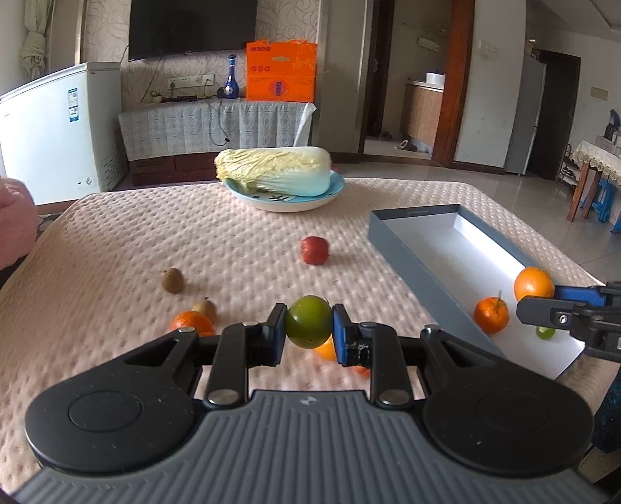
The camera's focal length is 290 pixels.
**Question:** Which has the lower depth value, the red apple at (314, 249) or the tangerine at (491, 315)?
**Answer:** tangerine

**Question:** What's farther from the viewpoint: the covered cabinet at (213, 124) or point (437, 55)?
**Answer:** point (437, 55)

**Question:** How far does the napa cabbage at (273, 169) lie from the point of view of this shot? Use centimeters. Digits only.
**Answer:** 45.0

**Question:** Camera-to-point (330, 299) range? Use centimeters. Digits only.
**Answer:** 29.5

**Question:** Checking: how far is point (236, 363) from the tangerine at (491, 315)? Use centimeters. Digits only.
**Answer:** 25.8

